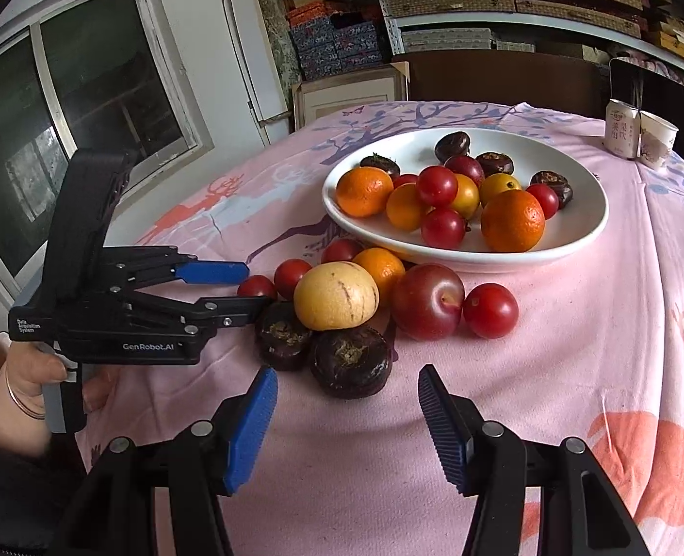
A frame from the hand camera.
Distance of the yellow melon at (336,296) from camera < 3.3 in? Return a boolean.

false

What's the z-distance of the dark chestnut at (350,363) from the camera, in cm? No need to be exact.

14 cm

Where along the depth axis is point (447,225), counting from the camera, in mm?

183 mm

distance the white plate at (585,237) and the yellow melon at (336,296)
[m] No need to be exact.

0.16 m

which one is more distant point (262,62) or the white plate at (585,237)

point (262,62)

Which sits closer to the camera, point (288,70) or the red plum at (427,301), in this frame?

the red plum at (427,301)

